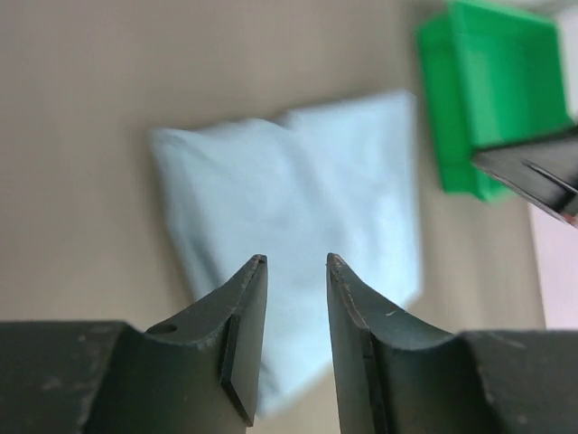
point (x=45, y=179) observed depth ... 8.4 in
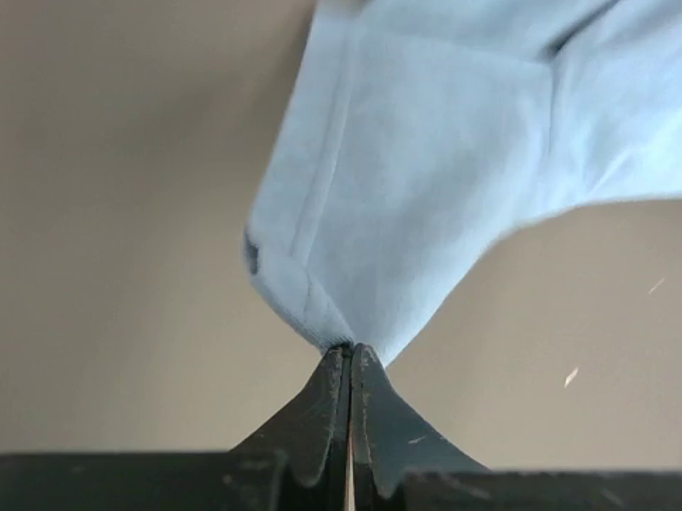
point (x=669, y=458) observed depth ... 18.0 in
